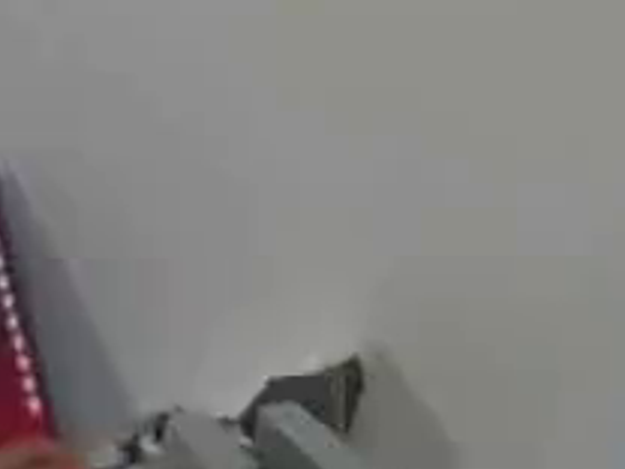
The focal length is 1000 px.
### Looking at this photo, what's the depth of point <175, 302> (centimetres)?
86.9 cm.

### Looking at this photo, what's the depth of point <193, 377> (centimetres)?
88.0 cm.

### Looking at this photo, what's the depth of point <238, 181> (centimetres)?
81.5 cm.

### Looking at this photo, what's the depth of point <458, 160> (centimetres)?
72.8 cm.

### Looking at this photo, what's the depth of point <392, 386> (centimetres)?
79.6 cm.

### Looking at this photo, what's the depth of point <67, 196> (centimetres)?
89.2 cm.

